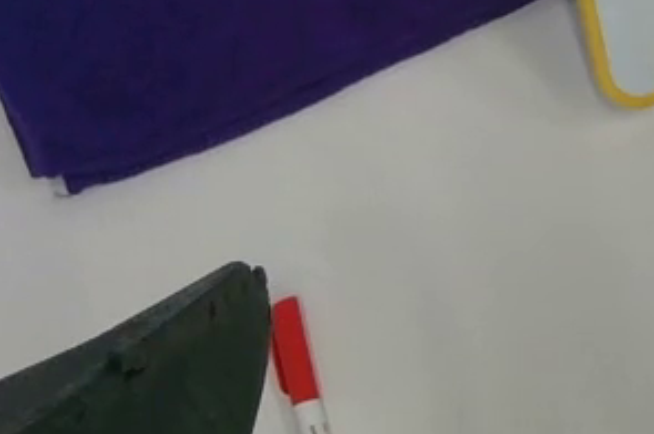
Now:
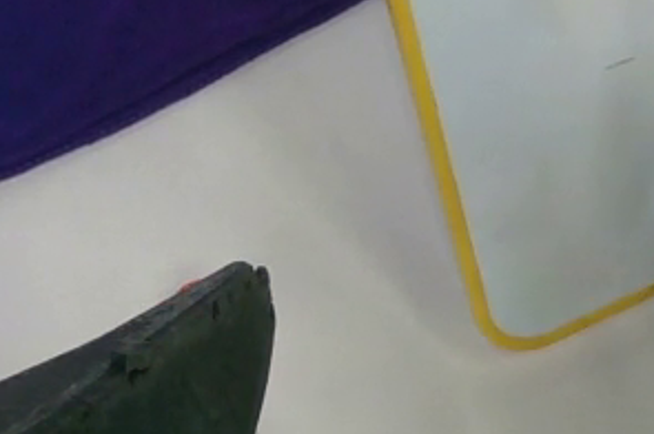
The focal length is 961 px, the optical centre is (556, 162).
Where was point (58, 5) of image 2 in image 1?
[181, 16]
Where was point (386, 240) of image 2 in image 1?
[475, 271]
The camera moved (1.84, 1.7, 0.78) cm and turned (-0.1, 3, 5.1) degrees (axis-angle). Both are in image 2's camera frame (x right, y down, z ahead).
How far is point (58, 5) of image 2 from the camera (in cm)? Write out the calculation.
Same point in image 1: (181, 16)
Lens distortion: small
Without the rotation = (181, 16) rotated by (0.1, -3, -5.1) degrees = (110, 48)
Parallax in x = 110 − 58 = 52 px
Pixels from centre = 110 − 556 = -446 px
Depth = (focal length × move right − pixels from centre × move ahead) / parallax = (961 × 1.84 − (-446) × 0.78) / 52 = (1768.24 − (-347.88)) / 52 = 2116.12 / 52 = 40.7 cm
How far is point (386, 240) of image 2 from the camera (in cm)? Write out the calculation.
Same point in image 1: (475, 271)
Lens distortion: small
Without the rotation = (475, 271) rotated by (0.1, -3, -5.1) degrees = (434, 279)
Parallax in x = 434 − 386 = 48 px
Pixels from centre = 434 − 556 = -122 px
Depth = (focal length × move right − pixels from centre × move ahead) / parallax = (961 × 1.84 − (-122) × 0.78) / 48 = (1768.24 − (-95.16)) / 48 = 1863.4 / 48 = 38.8 cm
